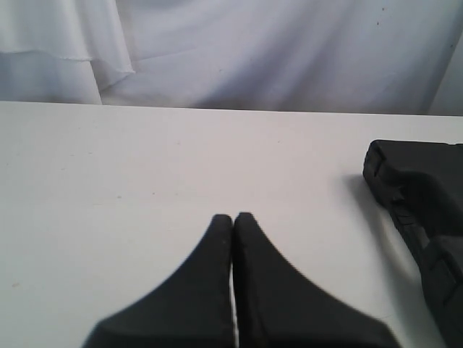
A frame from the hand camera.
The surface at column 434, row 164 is 5.7 cm above the tabletop.
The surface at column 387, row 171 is 5.0 cm above the tabletop.
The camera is 27.7 cm above the tabletop.
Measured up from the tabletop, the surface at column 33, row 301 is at 0.0 cm.
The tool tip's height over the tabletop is 18.8 cm.
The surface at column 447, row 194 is 5.7 cm above the tabletop.
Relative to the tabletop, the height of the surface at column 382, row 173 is 4.4 cm.
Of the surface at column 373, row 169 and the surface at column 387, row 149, the surface at column 373, row 169 is lower.
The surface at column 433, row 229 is 2.1 cm above the tabletop.
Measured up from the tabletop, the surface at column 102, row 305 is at 0.0 cm.
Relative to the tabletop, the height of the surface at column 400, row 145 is 5.6 cm.
